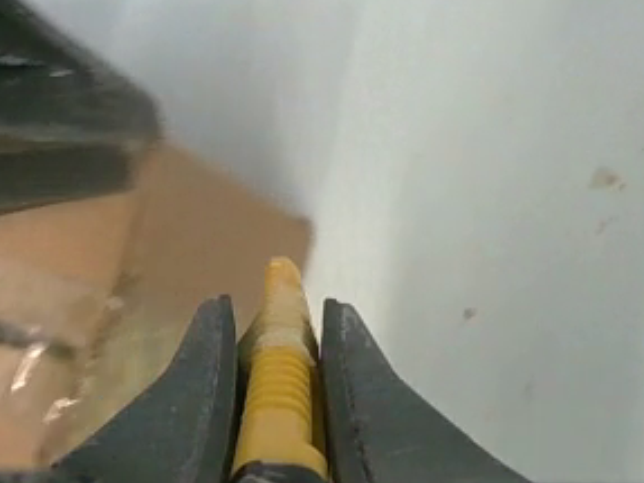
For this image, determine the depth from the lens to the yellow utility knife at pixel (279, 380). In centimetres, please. 10.9
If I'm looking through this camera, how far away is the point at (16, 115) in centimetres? 24.1
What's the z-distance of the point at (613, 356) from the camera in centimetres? 30.7
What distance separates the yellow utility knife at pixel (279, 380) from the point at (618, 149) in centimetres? 25.0
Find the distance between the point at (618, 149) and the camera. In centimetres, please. 32.6
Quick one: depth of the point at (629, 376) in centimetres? 30.2
